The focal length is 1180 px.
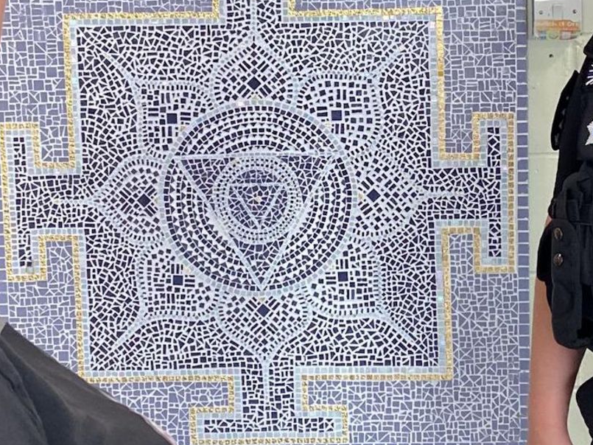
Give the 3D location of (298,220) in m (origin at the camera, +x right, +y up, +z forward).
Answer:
(0.00, 0.00, 2.13)

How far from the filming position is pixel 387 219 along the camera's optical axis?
2.11 meters

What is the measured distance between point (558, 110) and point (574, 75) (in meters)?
0.05

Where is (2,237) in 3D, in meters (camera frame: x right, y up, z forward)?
(-0.54, -0.03, 2.20)

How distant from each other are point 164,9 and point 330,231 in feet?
1.61

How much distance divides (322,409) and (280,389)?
0.28ft

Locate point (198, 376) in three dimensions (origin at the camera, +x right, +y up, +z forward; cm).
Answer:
(-18, -28, 220)

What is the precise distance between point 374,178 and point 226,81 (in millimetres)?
315

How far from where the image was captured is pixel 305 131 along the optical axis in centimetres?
210

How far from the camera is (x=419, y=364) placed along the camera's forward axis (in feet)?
7.06

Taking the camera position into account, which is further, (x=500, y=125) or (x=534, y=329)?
(x=500, y=125)

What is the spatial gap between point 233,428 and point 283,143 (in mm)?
539

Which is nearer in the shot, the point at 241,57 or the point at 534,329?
the point at 534,329

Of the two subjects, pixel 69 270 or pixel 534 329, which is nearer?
pixel 534 329

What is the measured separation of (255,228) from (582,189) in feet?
2.62

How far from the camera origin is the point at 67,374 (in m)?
0.89

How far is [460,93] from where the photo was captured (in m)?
2.05

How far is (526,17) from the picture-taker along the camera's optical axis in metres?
2.02

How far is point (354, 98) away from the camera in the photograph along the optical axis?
2083mm

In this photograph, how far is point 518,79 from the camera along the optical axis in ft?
6.69

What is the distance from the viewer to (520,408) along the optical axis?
2154 mm
